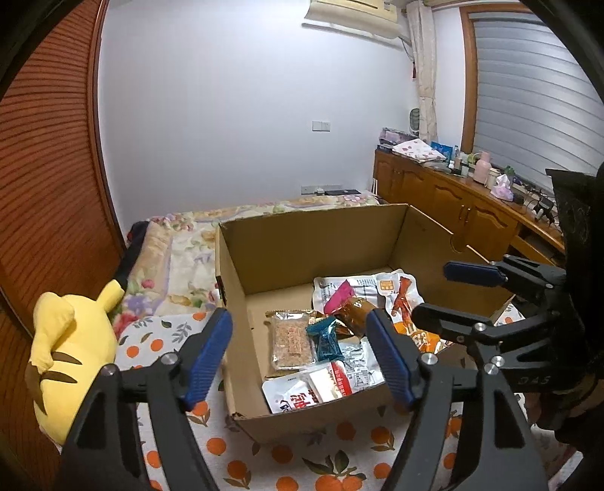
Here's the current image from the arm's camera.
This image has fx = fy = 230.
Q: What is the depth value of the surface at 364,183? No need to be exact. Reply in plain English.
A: From the viewpoint of this photo, the surface at 364,183 is 2254 millimetres away.
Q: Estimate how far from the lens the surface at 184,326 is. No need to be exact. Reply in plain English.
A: The image puts the surface at 184,326 at a depth of 286 millimetres.
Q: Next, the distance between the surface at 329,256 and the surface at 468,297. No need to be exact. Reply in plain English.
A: The vector from the surface at 329,256 to the surface at 468,297 has a length of 220 millimetres.
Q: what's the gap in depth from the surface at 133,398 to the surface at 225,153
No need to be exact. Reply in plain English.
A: Behind the surface at 133,398, at a greater camera distance, sits the surface at 225,153, by 1661 millimetres.
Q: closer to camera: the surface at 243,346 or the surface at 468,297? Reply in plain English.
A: From the camera's viewpoint, the closer of the surface at 243,346 and the surface at 468,297 is the surface at 243,346.
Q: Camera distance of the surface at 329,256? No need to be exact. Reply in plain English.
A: Looking through the camera, the surface at 329,256 is about 359 millimetres away.
